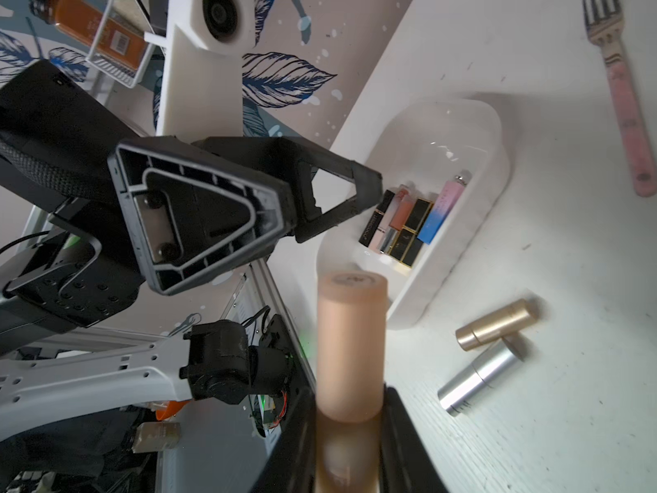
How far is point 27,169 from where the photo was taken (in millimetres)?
169

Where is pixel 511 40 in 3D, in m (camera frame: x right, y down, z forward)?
(0.222, -0.232, 0.319)

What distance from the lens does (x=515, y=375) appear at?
217 mm

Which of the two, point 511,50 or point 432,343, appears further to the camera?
point 511,50

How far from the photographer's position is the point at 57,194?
18.7 cm

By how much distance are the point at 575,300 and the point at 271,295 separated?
0.477 m

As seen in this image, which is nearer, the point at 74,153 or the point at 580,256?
the point at 74,153

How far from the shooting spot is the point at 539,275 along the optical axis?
225mm

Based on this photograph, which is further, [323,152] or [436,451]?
[436,451]

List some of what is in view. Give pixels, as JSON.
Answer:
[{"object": "storage box", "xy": [482, 141]}, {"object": "peach lipstick", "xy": [350, 341]}]

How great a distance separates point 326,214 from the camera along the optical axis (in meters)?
0.172

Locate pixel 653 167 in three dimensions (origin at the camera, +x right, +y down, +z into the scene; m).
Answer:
(0.238, -0.054, 0.186)

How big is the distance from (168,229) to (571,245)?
0.931 feet

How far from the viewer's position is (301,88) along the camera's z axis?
22.61 inches

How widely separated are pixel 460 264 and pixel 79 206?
0.321 metres

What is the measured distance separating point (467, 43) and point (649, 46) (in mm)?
207

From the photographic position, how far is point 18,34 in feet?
1.337

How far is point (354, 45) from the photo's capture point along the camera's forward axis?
0.578 metres
